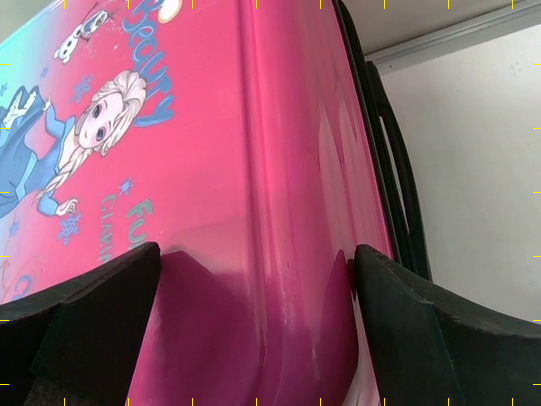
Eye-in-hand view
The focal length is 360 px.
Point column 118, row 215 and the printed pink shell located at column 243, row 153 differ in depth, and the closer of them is the printed pink shell located at column 243, row 153.
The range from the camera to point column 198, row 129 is 16.0cm.
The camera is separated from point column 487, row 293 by 28.1cm.
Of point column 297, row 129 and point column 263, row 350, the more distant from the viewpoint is point column 297, row 129.
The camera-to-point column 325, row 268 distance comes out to 12.4cm.
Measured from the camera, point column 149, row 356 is 14.2cm away.
